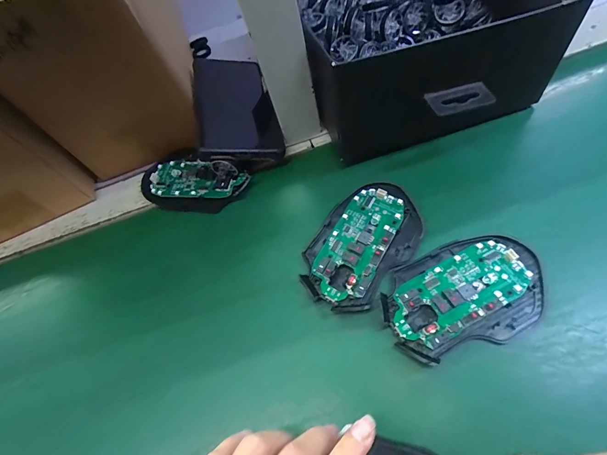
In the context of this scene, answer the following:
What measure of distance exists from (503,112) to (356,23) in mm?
157

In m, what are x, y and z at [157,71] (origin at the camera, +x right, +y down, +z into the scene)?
(-0.158, -0.170, 0.366)

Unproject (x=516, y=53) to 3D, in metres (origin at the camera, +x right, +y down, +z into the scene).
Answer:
(0.171, -0.140, 0.270)

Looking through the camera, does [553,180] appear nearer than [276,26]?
No

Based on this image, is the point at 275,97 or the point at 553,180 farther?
the point at 553,180

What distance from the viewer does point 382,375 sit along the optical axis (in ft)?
0.799

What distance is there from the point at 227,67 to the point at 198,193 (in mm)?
157

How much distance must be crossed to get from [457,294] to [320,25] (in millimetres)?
260

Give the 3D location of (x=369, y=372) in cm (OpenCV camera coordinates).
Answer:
(4.8, 10.6, 24.5)

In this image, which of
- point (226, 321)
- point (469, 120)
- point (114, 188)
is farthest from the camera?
point (226, 321)

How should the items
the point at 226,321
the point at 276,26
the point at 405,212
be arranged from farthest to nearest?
the point at 226,321 → the point at 405,212 → the point at 276,26

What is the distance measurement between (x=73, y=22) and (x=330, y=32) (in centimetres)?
20.5

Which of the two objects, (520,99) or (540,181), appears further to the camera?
(540,181)

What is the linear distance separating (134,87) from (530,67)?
1.199 feet

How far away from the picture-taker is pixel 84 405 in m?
0.607

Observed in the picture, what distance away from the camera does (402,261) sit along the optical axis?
261 mm

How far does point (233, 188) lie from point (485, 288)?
0.740 ft

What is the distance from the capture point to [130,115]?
14.86 inches

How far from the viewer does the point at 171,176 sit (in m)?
0.344

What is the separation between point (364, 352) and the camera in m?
0.247

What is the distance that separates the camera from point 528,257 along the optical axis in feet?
0.792

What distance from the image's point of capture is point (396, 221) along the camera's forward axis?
27.0 centimetres

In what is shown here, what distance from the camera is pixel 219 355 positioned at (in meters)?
0.643
